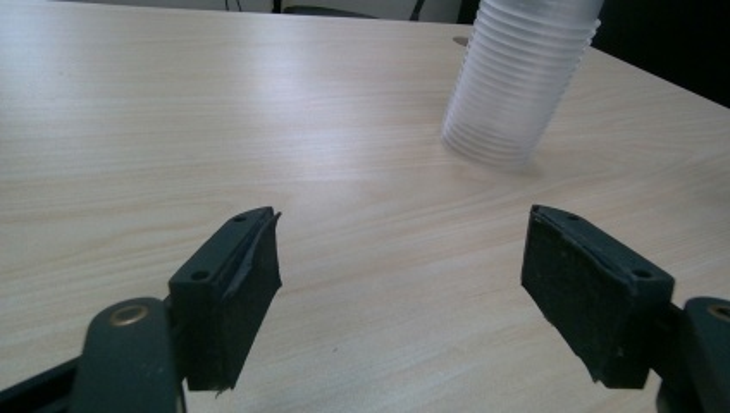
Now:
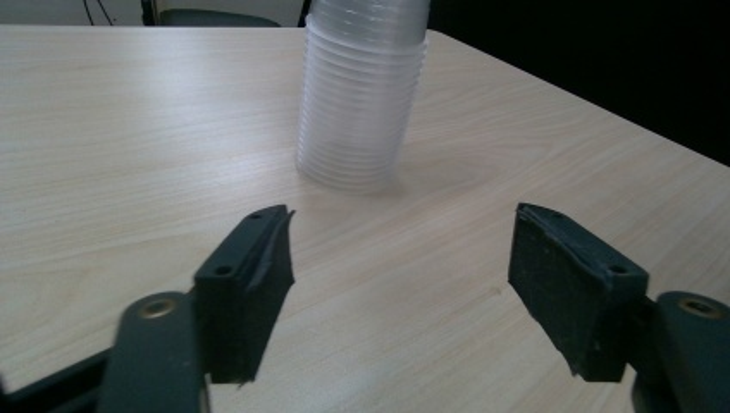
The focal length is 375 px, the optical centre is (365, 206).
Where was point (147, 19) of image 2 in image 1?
[275, 11]
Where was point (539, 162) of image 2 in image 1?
[680, 167]
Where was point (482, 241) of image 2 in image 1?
[621, 228]
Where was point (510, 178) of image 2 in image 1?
[647, 177]
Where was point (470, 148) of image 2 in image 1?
[603, 145]
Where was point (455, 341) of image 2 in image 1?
hidden
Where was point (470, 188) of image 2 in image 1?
[606, 180]
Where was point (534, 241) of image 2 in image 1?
on the gripper
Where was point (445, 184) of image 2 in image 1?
[579, 174]
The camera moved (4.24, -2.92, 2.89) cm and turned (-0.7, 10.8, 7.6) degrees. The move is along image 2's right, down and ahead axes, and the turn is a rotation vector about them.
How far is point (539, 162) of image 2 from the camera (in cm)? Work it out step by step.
Match in image 1: (680, 167)
Lens distortion: small
Corrected for the turn = (680, 167) rotated by (0.7, -10.8, -7.6) degrees = (569, 135)
Parallax in x = 569 - 539 = 30 px
Pixels from centre = 569 - 365 = 204 px
Depth = (focal length × move right - pixels from centre × move ahead) / parallax = (375 × 4.24 - 204 × 2.89) / 30 = (1590 - 589.56) / 30 = 1000.44 / 30 = 33.3 cm
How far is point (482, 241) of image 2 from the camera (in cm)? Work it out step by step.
Match in image 1: (621, 228)
Lens distortion: small
Corrected for the turn = (621, 228) rotated by (0.7, -10.8, -7.6) degrees = (529, 195)
Parallax in x = 529 - 482 = 47 px
Pixels from centre = 529 - 365 = 164 px
Depth = (focal length × move right - pixels from centre × move ahead) / parallax = (375 × 4.24 - 164 × 2.89) / 47 = (1590 - 473.96) / 47 = 1116.04 / 47 = 23.7 cm
